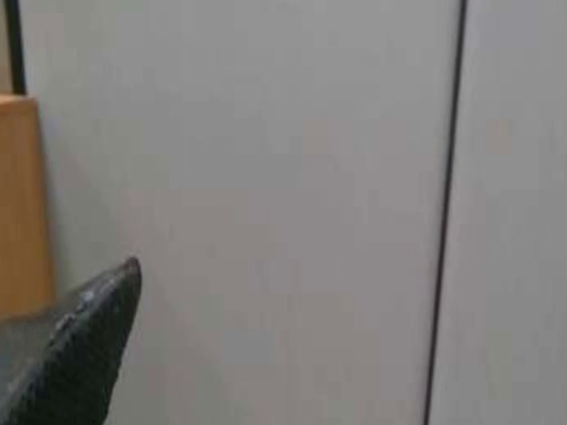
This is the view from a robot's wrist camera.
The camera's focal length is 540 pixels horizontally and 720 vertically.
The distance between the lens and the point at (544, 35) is 57.2 cm.
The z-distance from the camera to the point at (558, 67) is 57.3 cm.
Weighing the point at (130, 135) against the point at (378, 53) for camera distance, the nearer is the point at (378, 53).
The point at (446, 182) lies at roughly 62.6 cm from the camera.
